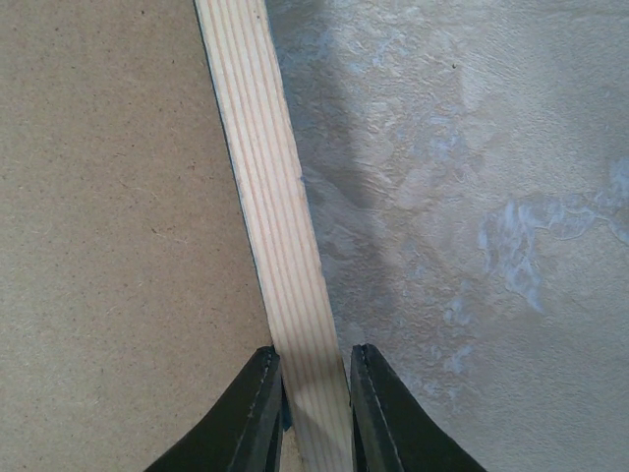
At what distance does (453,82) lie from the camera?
10.3 centimetres

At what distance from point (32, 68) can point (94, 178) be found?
31 millimetres

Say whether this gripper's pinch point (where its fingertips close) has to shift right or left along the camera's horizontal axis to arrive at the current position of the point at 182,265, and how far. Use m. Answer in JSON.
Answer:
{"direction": "left", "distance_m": 0.037}

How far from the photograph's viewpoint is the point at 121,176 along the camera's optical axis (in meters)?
0.100

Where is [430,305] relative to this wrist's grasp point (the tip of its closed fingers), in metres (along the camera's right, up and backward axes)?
(0.032, 0.013, -0.013)

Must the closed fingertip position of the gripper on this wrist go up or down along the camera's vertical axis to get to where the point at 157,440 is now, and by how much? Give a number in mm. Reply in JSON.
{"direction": "down", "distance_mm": 25}

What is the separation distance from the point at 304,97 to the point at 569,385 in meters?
0.112

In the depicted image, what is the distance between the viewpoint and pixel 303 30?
0.332ft

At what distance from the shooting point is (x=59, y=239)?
0.100 metres

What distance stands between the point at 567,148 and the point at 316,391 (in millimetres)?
93

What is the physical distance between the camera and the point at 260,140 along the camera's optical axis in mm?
84

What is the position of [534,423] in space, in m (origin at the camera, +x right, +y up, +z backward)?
(0.065, -0.056, -0.112)

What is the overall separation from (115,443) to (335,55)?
12.3 cm

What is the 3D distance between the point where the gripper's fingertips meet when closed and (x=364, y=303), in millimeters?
23

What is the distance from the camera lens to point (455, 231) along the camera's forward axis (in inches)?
4.20

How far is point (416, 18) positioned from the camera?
102 mm

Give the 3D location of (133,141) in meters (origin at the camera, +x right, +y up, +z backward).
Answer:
(-0.047, 0.024, -0.100)

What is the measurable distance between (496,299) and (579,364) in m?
0.032

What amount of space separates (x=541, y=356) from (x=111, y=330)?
0.121 m

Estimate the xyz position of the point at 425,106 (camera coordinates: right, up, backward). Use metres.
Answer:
(0.030, 0.034, -0.104)

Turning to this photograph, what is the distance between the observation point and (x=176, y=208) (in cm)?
10.2

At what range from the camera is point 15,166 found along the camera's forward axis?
0.097 metres
